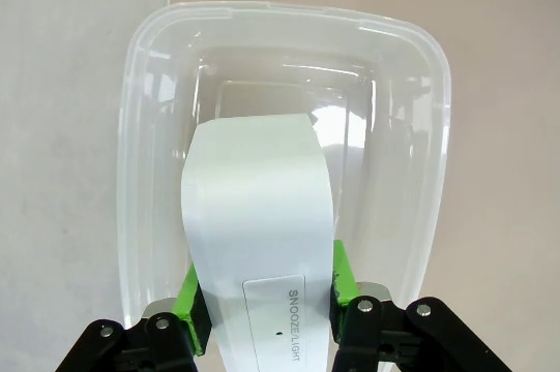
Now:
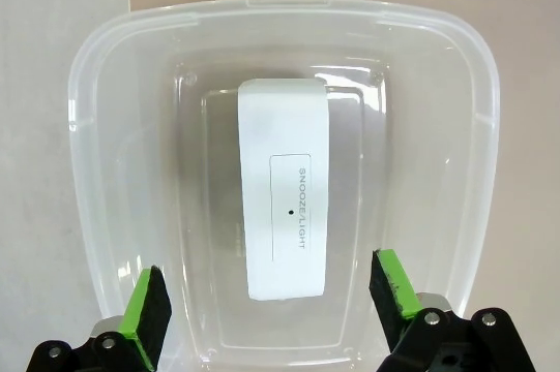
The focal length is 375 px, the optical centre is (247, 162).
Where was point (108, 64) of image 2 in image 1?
[157, 42]
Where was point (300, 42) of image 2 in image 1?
[303, 48]
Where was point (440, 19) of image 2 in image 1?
[407, 27]
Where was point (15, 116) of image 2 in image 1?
[24, 112]
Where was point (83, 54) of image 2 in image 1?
[140, 31]
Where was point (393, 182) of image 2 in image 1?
[374, 171]
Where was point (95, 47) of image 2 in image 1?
[151, 26]
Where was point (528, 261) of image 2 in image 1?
[497, 259]
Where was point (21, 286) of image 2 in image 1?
[10, 281]
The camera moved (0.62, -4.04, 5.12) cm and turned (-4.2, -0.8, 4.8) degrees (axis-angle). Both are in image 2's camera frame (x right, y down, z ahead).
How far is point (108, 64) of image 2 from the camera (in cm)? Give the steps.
Match in image 1: (157, 42)
Lens distortion: too large to triangulate
Estimated depth ~ 16.7 cm
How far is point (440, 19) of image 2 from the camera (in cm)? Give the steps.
Match in image 1: (407, 27)
Lens distortion: too large to triangulate
Estimated depth ~ 14.0 cm
